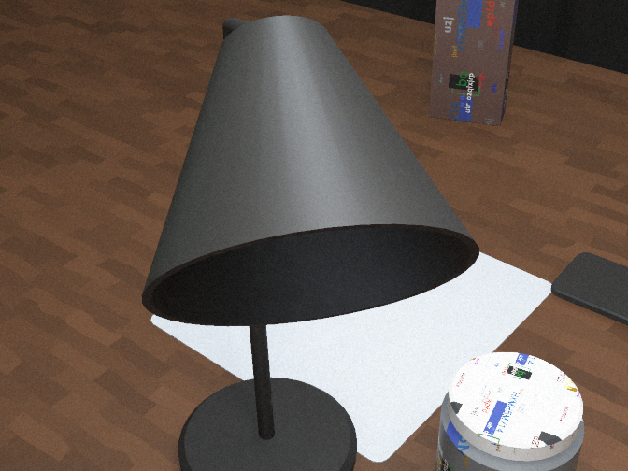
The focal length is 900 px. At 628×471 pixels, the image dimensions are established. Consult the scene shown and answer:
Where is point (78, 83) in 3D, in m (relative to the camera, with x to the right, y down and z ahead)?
(-0.312, -0.201, 1.184)

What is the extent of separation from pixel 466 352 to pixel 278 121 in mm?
518

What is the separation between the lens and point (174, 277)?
0.313 metres

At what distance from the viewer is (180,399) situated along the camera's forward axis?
71.8 cm

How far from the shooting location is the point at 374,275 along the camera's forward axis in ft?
1.127

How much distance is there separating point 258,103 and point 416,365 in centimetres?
49.6

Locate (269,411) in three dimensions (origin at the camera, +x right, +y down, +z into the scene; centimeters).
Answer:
(-3.2, 12.7, 65.0)

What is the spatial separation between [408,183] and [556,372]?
328mm

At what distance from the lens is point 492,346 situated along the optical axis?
30.04 inches

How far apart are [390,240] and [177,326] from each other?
18.95 inches

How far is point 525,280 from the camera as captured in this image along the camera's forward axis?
83.3 cm

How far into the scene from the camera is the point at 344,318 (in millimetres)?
794

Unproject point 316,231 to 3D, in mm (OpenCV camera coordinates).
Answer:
(1, -1, 249)

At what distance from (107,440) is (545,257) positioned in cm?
43.9

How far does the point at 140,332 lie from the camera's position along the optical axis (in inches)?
30.86

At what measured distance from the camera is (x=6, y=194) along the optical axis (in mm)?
967

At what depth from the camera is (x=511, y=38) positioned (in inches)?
40.11

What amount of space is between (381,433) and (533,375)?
0.166 meters
